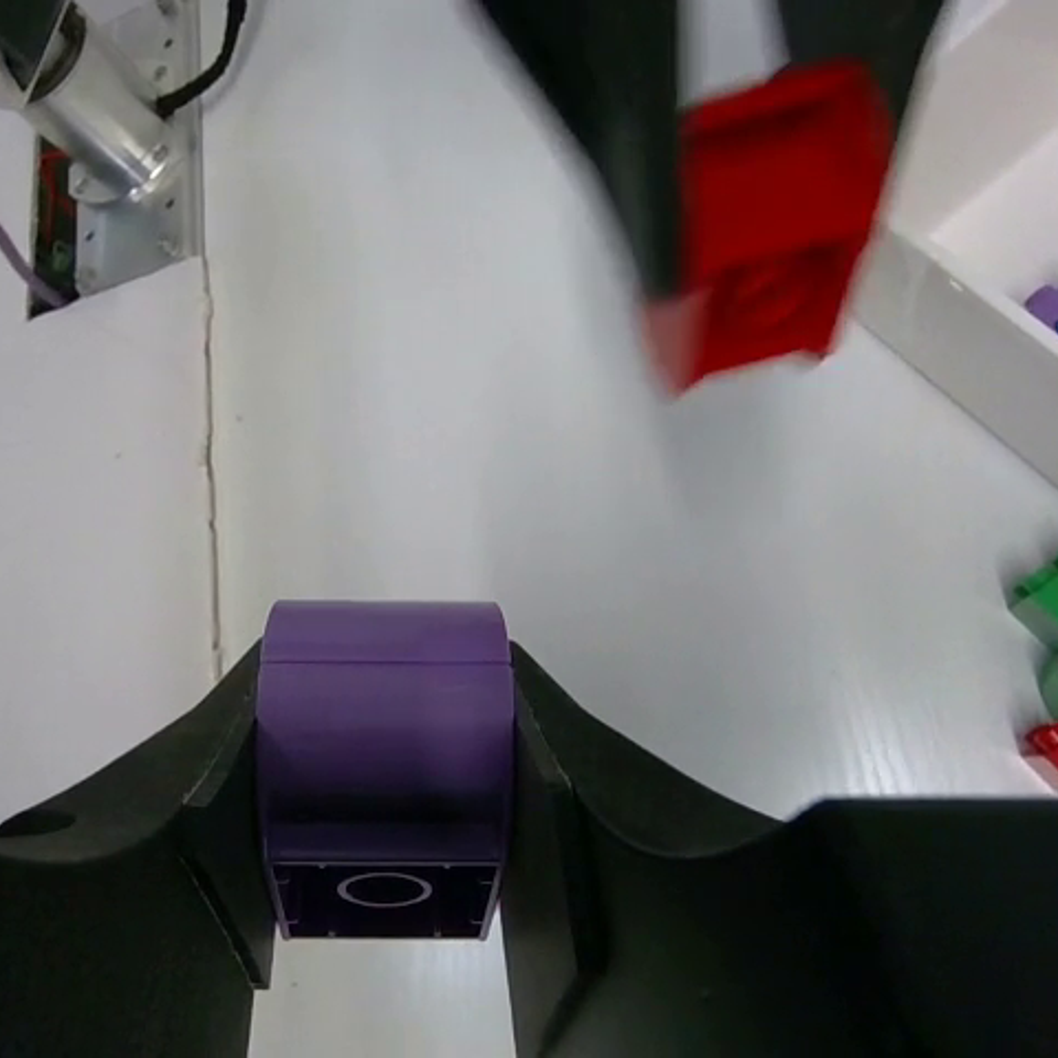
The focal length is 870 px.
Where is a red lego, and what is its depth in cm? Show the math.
Pixel: (785, 159)
Edges: (744, 365), (801, 66)
Apparent size = √((801 - 744)² + (365 - 66)²) = 304 px
True size ≈ 5.5 cm
Distance from the camera = focal length × true size / apparent size = 870 × 5.5 / 304 = 15.7 cm
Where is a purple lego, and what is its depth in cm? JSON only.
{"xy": [382, 695], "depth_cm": 10.7}
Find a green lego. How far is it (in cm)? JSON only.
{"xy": [1050, 605], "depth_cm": 27.3}
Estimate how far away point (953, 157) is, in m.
0.310
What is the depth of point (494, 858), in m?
0.110
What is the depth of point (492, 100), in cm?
43.9
